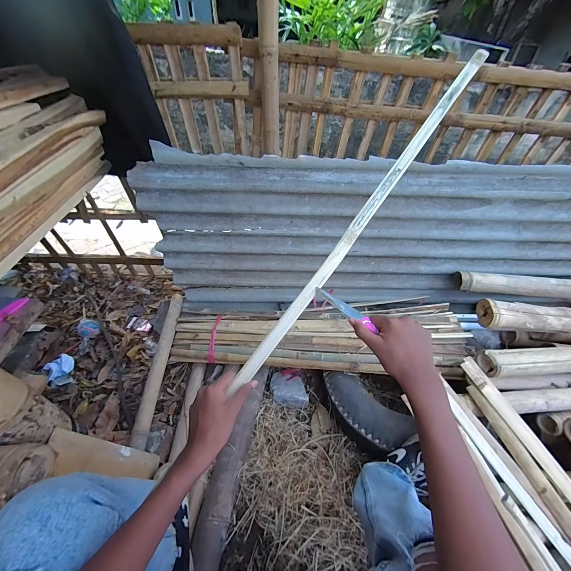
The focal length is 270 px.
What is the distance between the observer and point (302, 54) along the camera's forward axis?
0.757 m

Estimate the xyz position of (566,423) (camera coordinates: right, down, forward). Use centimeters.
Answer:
(72.9, 35.8, 68.9)

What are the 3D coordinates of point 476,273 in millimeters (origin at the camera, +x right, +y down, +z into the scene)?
(680, -42, 944)

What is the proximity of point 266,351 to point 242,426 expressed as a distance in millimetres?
499

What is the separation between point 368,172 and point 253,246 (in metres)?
0.441

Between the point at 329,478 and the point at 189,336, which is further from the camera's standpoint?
the point at 189,336

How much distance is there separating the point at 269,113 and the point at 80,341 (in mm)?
1090

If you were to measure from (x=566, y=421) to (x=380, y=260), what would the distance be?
65.3cm

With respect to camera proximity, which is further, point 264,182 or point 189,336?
point 189,336

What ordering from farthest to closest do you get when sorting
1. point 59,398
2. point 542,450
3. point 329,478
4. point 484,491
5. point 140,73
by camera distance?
point 59,398 → point 329,478 → point 140,73 → point 542,450 → point 484,491

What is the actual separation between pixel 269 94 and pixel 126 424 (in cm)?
111.5

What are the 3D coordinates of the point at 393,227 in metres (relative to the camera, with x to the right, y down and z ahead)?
(0.361, -0.194, 0.890)

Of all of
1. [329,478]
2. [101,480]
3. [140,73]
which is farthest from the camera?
[329,478]

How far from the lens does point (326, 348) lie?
873mm

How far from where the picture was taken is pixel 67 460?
48.2cm

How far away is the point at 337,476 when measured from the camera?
77.1cm

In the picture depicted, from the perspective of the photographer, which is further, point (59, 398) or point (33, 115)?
point (59, 398)

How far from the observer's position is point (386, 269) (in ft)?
3.259

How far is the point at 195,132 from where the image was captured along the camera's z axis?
2.944ft

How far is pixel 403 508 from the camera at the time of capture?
0.460 m

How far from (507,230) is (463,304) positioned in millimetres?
315

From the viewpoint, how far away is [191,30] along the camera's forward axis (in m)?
0.709

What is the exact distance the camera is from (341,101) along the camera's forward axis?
831 mm
